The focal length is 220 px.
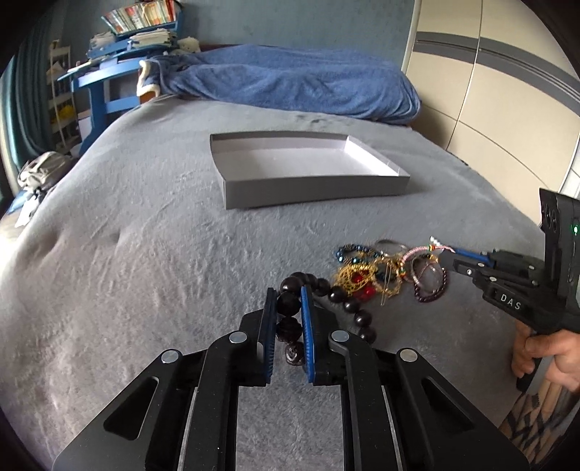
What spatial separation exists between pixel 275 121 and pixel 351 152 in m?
0.258

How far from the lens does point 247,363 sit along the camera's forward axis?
0.219 feet

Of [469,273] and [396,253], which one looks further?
[396,253]

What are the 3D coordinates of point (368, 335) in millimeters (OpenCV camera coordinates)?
(55, 67, 141)

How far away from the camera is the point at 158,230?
0.673 feet

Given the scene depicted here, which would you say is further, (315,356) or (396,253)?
(396,253)

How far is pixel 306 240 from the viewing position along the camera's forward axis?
0.224m

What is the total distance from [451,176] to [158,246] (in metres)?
0.715

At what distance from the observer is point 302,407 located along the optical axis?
0.358ft

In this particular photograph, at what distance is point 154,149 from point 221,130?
172mm

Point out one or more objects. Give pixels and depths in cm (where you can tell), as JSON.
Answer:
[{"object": "black bead bracelet", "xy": [350, 306]}, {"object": "blue blanket", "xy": [290, 87], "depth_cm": 82.4}]

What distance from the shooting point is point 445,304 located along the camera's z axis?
0.595 feet

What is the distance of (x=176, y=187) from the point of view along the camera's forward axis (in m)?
0.265

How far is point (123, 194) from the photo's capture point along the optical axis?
23.8cm

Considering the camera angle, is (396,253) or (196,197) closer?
(396,253)

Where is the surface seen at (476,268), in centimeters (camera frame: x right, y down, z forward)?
(16.7, 2.6, 14.8)

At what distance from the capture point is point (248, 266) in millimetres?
191

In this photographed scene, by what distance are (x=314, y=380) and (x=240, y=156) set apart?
1.182 ft
